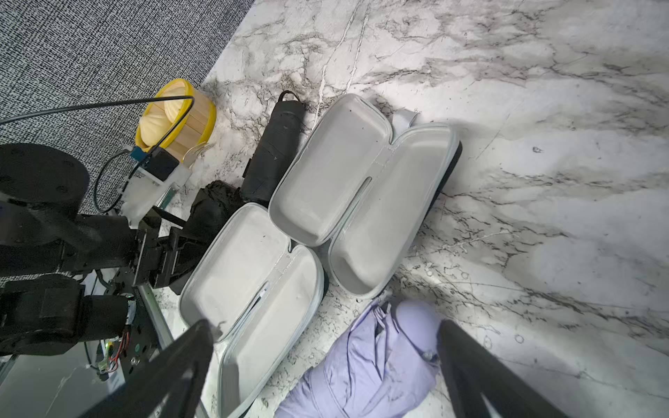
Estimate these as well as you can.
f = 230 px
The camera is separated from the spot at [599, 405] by 15.9 centimeters.
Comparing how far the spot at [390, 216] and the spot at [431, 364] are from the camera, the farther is the spot at [390, 216].
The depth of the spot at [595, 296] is 17.6 centimeters.
